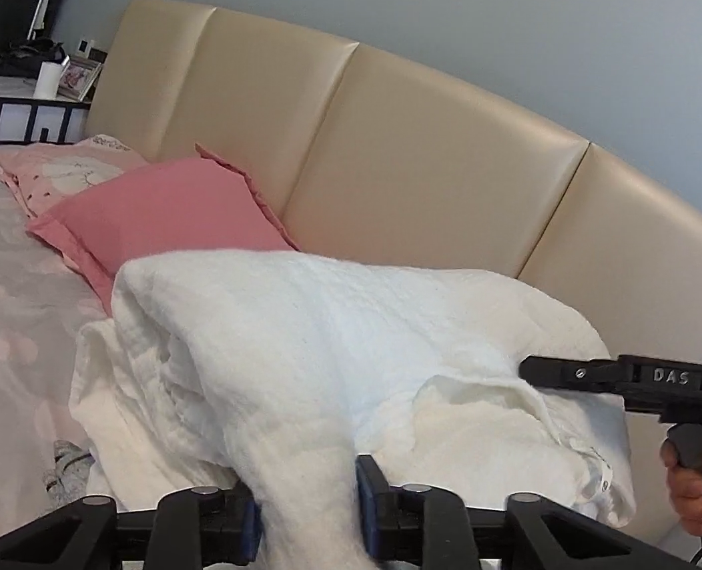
What depth does the camera see pixel (123, 449) at (inches)? Round it. Answer in JSON.
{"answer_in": 6}
Which lies at a shorter distance from the camera: pixel (303, 461) or pixel (617, 560)? Answer in JSON.
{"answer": "pixel (617, 560)"}
What's the z-distance of pixel (670, 213) from the camera (inches)? Round it. Answer in JSON.
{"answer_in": 23}
Depth reading at pixel (466, 559) (inches)? Round it. Answer in JSON.
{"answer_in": 3}
